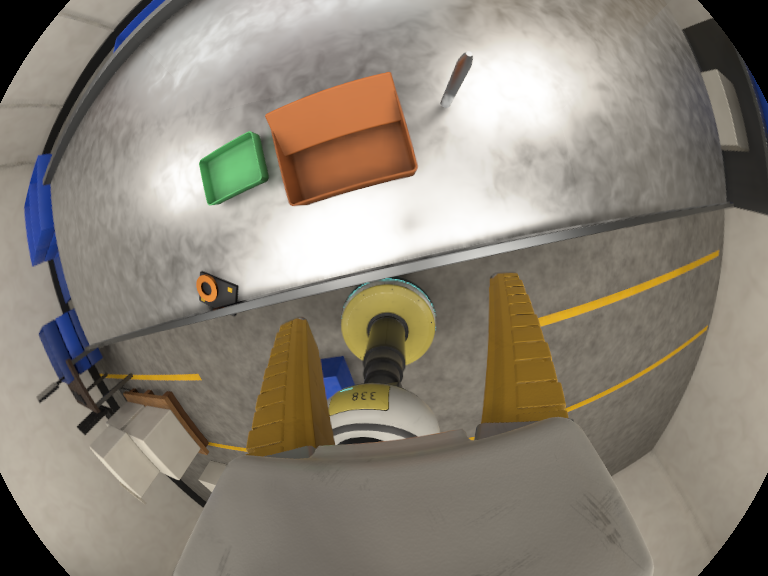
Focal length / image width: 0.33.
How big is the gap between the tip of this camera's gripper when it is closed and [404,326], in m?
1.014

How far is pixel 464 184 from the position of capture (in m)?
0.431

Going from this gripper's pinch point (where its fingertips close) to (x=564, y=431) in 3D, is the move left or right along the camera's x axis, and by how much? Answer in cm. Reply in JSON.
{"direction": "right", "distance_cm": 2.4}

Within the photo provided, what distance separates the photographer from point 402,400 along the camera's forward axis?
0.545 meters

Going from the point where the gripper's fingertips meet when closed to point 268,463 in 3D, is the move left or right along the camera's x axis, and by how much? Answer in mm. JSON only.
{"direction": "left", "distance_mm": 37}

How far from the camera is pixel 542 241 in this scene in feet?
1.337

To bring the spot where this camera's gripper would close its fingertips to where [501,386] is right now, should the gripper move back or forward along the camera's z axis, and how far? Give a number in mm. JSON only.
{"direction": "back", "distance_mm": 101}

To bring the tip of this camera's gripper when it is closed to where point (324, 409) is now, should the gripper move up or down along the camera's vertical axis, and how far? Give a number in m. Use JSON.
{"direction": "down", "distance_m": 0.036}

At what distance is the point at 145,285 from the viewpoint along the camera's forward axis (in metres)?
0.553

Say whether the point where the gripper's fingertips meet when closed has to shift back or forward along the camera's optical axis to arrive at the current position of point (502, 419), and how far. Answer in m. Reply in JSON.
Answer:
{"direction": "back", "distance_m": 0.112}

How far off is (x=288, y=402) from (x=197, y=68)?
30.79 inches

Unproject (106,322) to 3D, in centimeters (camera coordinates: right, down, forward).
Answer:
(-121.0, 15.0, 63.8)

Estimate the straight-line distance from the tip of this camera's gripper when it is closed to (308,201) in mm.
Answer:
310

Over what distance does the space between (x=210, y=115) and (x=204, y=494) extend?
625.0 cm

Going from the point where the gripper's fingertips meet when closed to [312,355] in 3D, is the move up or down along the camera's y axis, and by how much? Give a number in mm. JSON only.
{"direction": "down", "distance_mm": 19}

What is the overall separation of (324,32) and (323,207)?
15.71 inches

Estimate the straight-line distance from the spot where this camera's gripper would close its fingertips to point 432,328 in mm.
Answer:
1046

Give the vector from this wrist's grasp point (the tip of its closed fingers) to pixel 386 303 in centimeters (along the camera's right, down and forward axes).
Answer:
(0.1, 5.1, 97.6)

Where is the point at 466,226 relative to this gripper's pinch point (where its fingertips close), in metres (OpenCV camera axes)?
(0.145, -0.133, 0.289)

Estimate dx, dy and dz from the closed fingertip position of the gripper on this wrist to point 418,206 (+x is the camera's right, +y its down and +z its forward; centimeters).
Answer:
(5.3, -16.7, 28.4)
